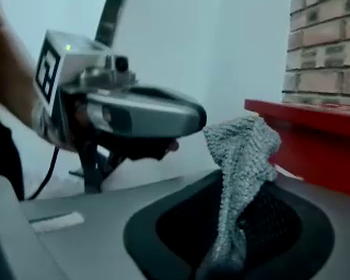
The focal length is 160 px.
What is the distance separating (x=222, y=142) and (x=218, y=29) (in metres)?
0.468

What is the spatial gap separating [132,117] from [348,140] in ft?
0.564

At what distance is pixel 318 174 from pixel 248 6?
0.498 m

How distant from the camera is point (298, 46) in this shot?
294 mm

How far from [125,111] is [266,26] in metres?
0.460

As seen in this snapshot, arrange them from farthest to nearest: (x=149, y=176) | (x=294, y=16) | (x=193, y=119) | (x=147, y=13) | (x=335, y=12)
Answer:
(x=149, y=176), (x=147, y=13), (x=294, y=16), (x=335, y=12), (x=193, y=119)

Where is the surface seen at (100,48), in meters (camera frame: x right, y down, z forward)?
(-0.103, -0.106, 0.196)

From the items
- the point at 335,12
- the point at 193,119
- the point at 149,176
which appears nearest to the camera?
the point at 193,119

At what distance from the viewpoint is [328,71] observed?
224mm

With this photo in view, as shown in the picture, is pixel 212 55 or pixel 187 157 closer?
pixel 212 55

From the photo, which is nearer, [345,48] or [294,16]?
[345,48]

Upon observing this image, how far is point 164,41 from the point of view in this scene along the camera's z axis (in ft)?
1.502

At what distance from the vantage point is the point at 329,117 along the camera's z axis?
9.0 centimetres

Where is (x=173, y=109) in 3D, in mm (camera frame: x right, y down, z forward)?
(-2, -23, 134)

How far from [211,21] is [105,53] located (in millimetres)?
405

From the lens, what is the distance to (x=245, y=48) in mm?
393

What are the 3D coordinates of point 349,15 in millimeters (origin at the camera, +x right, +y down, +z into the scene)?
(332, -231, 137)

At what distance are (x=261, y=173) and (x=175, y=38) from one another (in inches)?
19.51

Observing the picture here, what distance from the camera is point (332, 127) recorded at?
89 mm

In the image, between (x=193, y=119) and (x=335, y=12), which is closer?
(x=193, y=119)

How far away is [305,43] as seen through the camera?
0.886 ft

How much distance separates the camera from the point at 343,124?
78mm

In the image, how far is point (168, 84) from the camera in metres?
0.501
